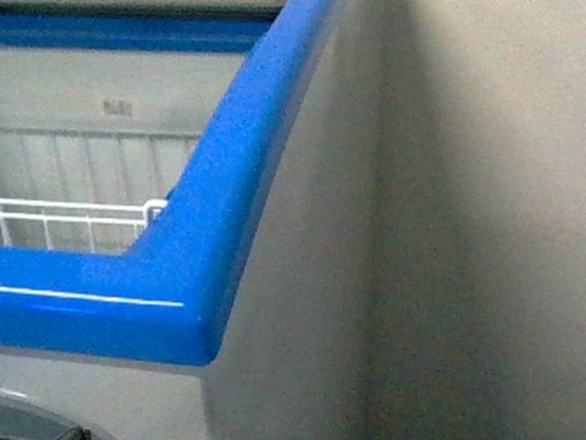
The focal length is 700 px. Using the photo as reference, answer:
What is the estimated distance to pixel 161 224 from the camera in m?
0.26

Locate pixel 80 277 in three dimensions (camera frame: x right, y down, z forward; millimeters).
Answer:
(-70, 19, 233)

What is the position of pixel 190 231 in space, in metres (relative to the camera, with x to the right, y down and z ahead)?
(-0.036, 0.005, 0.253)

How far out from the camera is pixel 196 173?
28.7 cm

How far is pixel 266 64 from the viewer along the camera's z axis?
1.218 ft

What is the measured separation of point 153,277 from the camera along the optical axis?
23.0cm

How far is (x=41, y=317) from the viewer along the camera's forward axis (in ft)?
0.75

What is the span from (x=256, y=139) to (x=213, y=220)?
59 millimetres

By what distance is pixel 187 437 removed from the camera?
0.24 metres

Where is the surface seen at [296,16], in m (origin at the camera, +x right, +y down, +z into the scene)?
(0.002, -0.118, 0.426)

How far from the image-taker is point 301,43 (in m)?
0.39

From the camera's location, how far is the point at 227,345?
0.833 ft

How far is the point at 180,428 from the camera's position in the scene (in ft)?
0.79
